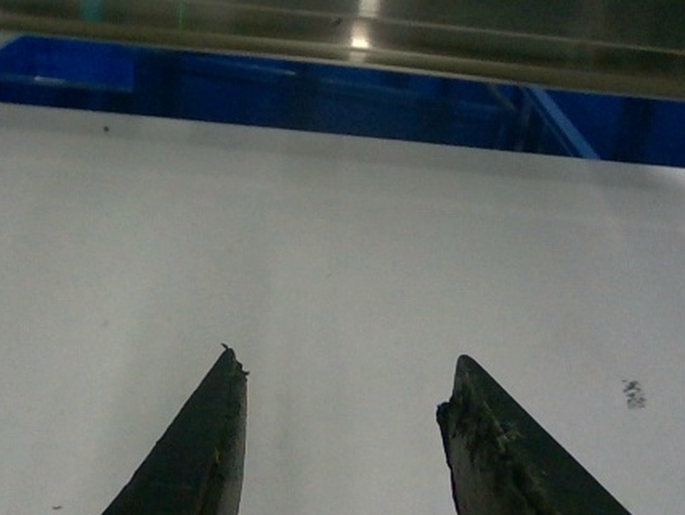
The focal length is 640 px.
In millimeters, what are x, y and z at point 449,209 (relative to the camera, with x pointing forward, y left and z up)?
(471, -77, 35)

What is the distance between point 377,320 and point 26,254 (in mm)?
217

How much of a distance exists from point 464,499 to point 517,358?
0.956ft

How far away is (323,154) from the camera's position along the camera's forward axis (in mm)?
502

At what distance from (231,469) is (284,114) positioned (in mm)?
738

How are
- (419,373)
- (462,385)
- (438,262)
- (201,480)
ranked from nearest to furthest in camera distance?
(201,480) < (462,385) < (419,373) < (438,262)

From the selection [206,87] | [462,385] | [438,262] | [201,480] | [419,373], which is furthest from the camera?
[206,87]

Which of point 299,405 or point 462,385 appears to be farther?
point 299,405

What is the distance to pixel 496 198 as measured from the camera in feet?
1.607

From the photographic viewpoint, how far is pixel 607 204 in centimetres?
50.1

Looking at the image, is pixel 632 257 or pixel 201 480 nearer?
pixel 201 480

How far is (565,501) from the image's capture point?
0.073 metres

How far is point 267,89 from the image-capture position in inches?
30.41

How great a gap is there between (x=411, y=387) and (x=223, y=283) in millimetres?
126

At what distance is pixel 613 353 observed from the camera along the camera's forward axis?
386 millimetres

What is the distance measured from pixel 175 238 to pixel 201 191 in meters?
0.052

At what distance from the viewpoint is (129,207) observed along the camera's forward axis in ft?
1.394

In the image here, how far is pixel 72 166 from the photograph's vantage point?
45.1 cm

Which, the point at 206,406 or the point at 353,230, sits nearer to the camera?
the point at 206,406

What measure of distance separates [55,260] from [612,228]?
1.252 feet

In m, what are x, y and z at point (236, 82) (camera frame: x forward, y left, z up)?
(0.766, 0.128, 0.213)

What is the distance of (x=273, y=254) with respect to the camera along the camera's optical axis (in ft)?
1.342

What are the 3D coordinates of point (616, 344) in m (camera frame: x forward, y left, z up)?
(0.392, -0.159, -0.050)
